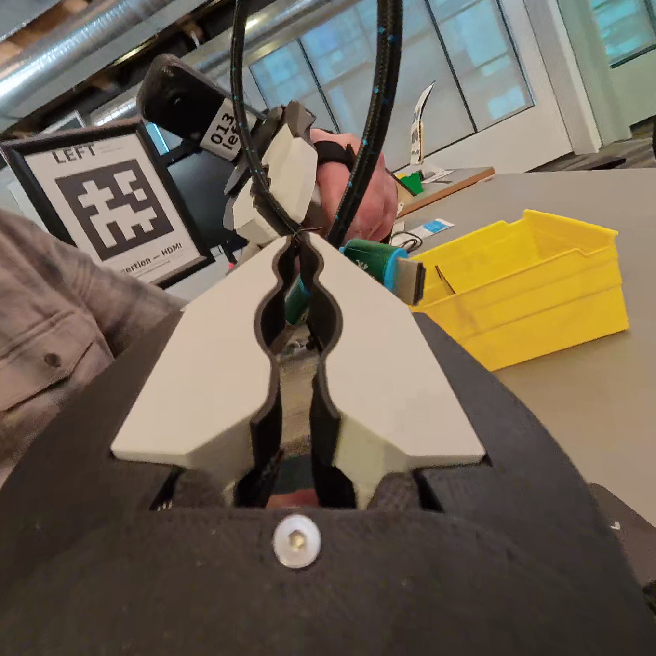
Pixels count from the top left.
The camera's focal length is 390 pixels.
Prompt: What's the distance between pixel (186, 402) and pixel (480, 291)? I need it in inches. Just the number.
Response: 14.4

Prompt: Distance from camera: which is greater, pixel (462, 2) or pixel (67, 655)?
Response: pixel (462, 2)

Prompt: How far is pixel (67, 67) from me, looking through this camera? I need it in inches. Just the number.
Response: 105.7

